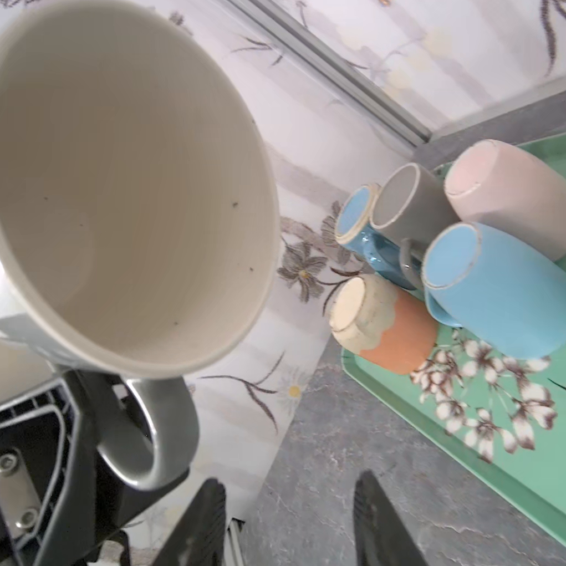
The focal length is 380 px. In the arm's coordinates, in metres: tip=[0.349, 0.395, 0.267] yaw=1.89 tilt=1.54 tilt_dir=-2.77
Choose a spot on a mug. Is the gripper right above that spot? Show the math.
Mug: pixel (490, 279)
Going straight down, the gripper lands: right of the image
Error right in the image ≈ 0.044 m (measured in the arm's xy plane; from this camera angle, the point appears left of the landing spot)
Error up in the image ≈ 0.181 m
Image right, in the arm's axes = (cos(yaw), sin(yaw)) = (cos(1.89), sin(1.89)) = (-0.314, 0.949)
Image up, in the arm's axes = (-sin(yaw), cos(yaw)) = (-0.949, -0.314)
Move = error right * image right + error up * image up = 0.044 * (-0.314, 0.949) + 0.181 * (-0.949, -0.314) = (-0.186, -0.015) m
New position = tip + move = (0.349, 0.395) + (-0.186, -0.015) = (0.163, 0.380) m
Distance to move = sqrt((-0.186)^2 + (-0.015)^2) = 0.187 m
Lined up (within 0.02 m)? 0.187 >= 0.02, so no
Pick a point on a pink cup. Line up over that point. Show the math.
Pink cup: pixel (505, 192)
Going straight down, the gripper lands: right of the image
Error right in the image ≈ 0.096 m (measured in the arm's xy plane; from this camera angle, the point appears left of the landing spot)
Error up in the image ≈ 0.241 m
Image right, in the arm's axes = (cos(yaw), sin(yaw)) = (cos(1.89), sin(1.89)) = (-0.314, 0.949)
Image up, in the arm's axes = (-sin(yaw), cos(yaw)) = (-0.949, -0.314)
Move = error right * image right + error up * image up = 0.096 * (-0.314, 0.949) + 0.241 * (-0.949, -0.314) = (-0.259, 0.015) m
New position = tip + move = (0.349, 0.395) + (-0.259, 0.015) = (0.090, 0.410) m
Distance to move = sqrt((-0.259)^2 + 0.015^2) = 0.259 m
Lined up before moving (within 0.02 m)? 0.259 >= 0.02, so no
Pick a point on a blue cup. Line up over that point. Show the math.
Blue cup: pixel (353, 233)
Going straight down, the gripper lands: right of the image
Error right in the image ≈ -0.029 m
Error up in the image ≈ 0.365 m
Image right, in the arm's axes = (cos(yaw), sin(yaw)) = (cos(1.89), sin(1.89)) = (-0.314, 0.949)
Image up, in the arm's axes = (-sin(yaw), cos(yaw)) = (-0.949, -0.314)
Move = error right * image right + error up * image up = -0.029 * (-0.314, 0.949) + 0.365 * (-0.949, -0.314) = (-0.337, -0.142) m
New position = tip + move = (0.349, 0.395) + (-0.337, -0.142) = (0.012, 0.253) m
Distance to move = sqrt((-0.337)^2 + (-0.142)^2) = 0.366 m
Lined up before moving (within 0.02 m)? 0.366 >= 0.02, so no
